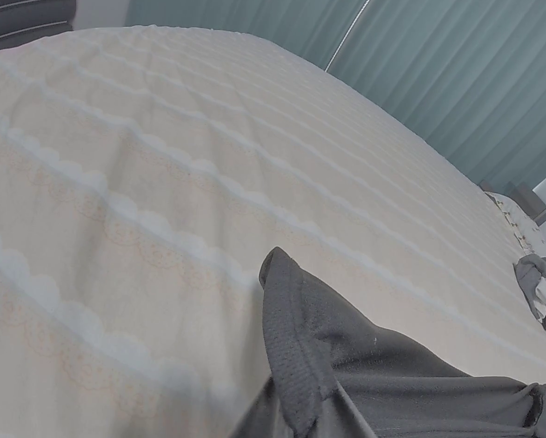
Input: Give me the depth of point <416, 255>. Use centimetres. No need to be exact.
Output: 27 centimetres
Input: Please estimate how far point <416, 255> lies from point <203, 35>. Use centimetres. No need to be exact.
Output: 80 centimetres
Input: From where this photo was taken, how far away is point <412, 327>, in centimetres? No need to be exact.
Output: 19 centimetres
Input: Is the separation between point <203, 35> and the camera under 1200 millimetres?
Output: yes
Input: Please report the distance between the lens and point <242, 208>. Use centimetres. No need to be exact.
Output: 20 centimetres
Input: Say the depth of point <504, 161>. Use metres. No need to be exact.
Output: 1.24 metres
